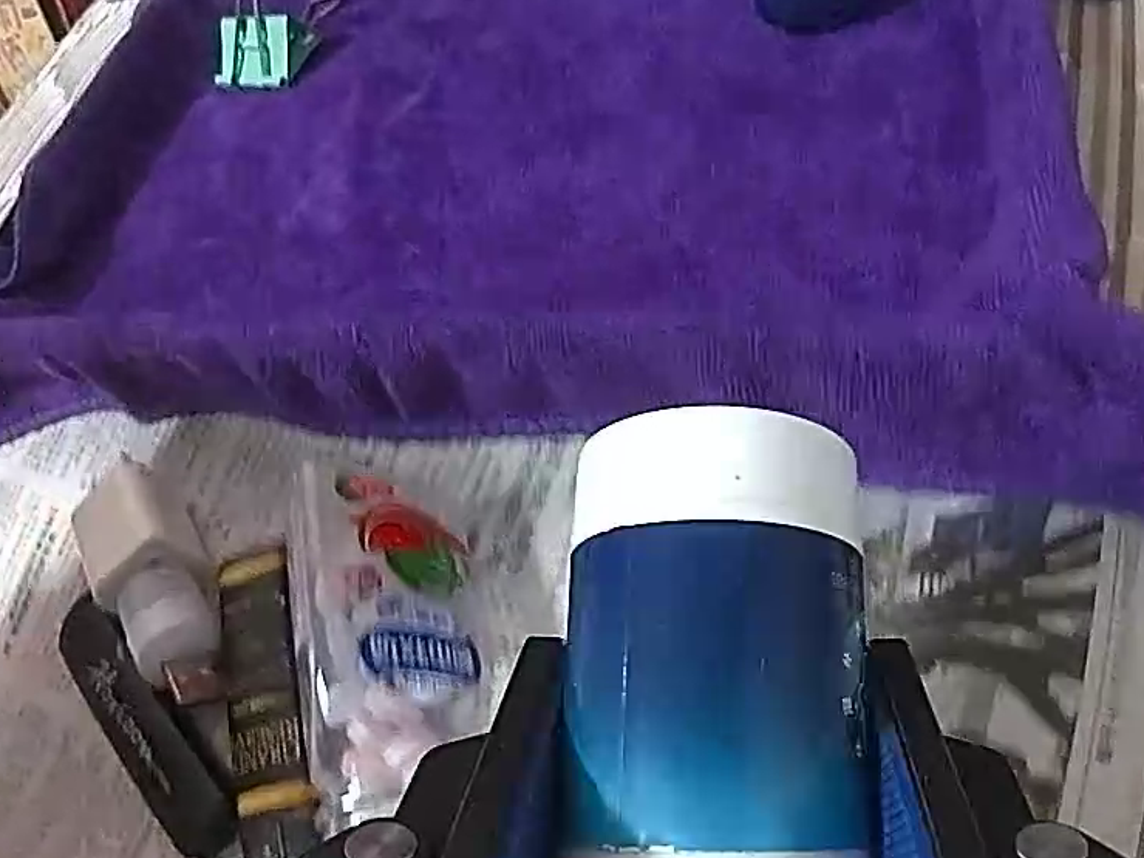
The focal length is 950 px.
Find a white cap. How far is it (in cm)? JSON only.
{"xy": [682, 464], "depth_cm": 10.1}
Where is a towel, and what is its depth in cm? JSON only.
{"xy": [544, 184], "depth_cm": 24.1}
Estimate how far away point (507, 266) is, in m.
0.229
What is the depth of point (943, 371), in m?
0.158
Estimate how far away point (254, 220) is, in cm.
26.3
